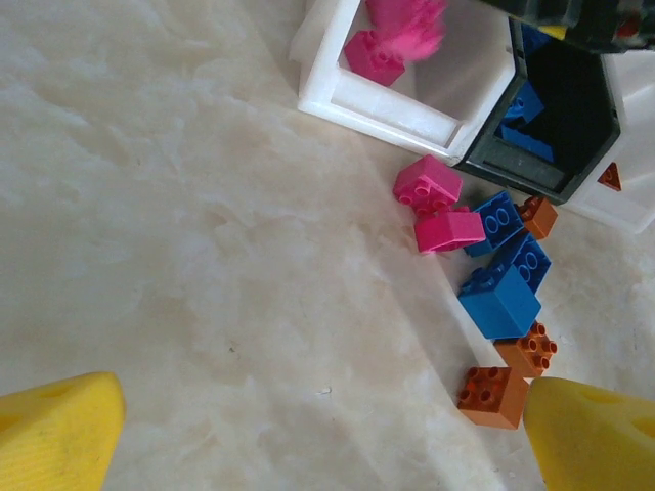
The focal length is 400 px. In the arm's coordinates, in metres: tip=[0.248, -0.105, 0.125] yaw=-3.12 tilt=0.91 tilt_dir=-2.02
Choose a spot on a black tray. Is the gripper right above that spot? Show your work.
Black tray: pixel (574, 113)
Where the gripper would land: (198, 389)
Gap right in the picture ≈ 0.263 m
Gap up in the picture ≈ 0.213 m
Picture right, in the arm's axes = (cos(yaw), sin(yaw)) = (cos(-3.12), sin(-3.12)) = (-1.000, -0.022)
Picture up, in the arm's axes = (-sin(yaw), cos(yaw)) = (0.022, -1.000)
Move = gap right * picture right + gap up * picture up = 0.263 * (-1.000, -0.022) + 0.213 * (0.022, -1.000) = (-0.258, -0.219) m
New position = tip + move = (0.248, -0.105) + (-0.258, -0.219) = (-0.010, -0.324) m
Length of the move = sqrt((-0.258)^2 + (-0.219)^2) = 0.338 m
Lined up (within 0.02 m)? 0.338 >= 0.02, so no
